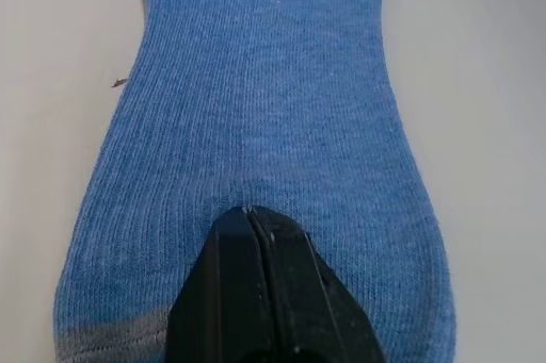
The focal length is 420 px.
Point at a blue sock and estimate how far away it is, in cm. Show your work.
Location: (257, 102)
Edges: (91, 179), (420, 179)
Span in the image = 420 - 91 = 329 px
Real span ≈ 8.4 cm
Distance from the camera = focal length × real span / span in the image = 420 × 8.4 / 329 = 10.7 cm
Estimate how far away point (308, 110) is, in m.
0.12
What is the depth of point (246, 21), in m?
0.13
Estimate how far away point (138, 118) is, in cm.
11.3
